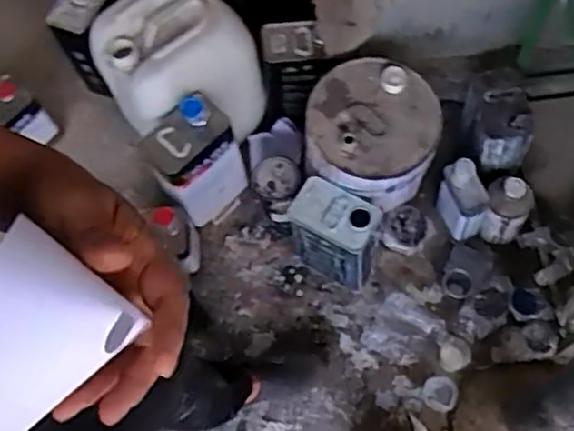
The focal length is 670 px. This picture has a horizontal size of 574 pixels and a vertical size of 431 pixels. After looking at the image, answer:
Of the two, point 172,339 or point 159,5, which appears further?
point 159,5

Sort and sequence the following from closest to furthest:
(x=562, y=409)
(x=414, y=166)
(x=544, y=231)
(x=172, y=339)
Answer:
1. (x=172, y=339)
2. (x=562, y=409)
3. (x=414, y=166)
4. (x=544, y=231)

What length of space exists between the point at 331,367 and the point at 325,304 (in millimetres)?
144

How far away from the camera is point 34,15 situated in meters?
1.96

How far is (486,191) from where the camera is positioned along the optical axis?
4.483ft

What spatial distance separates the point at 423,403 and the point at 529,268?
0.38 m

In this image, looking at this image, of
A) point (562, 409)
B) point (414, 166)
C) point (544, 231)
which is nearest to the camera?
point (562, 409)

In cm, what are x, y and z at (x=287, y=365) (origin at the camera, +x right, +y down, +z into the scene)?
(0.3, 31.0, 137.3)

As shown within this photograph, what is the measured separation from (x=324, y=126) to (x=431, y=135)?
20.9cm

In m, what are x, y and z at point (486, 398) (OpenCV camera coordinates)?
(0.406, 0.372, 1.321)

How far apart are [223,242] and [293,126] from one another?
31.2cm

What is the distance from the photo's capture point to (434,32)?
1.44m

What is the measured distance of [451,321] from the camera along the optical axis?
1.41 metres

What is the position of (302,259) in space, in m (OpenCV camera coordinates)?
(0.038, 0.100, 1.504)

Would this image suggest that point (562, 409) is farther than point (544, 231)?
No

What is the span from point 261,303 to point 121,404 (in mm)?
1118

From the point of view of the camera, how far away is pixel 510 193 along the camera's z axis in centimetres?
137.3

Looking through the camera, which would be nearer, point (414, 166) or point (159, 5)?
point (414, 166)

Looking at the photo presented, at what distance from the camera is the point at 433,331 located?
1413mm

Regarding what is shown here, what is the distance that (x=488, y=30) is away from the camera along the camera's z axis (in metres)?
1.46

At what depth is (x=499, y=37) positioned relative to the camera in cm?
149.0

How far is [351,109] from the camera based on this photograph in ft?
4.24

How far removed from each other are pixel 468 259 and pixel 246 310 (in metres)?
0.50
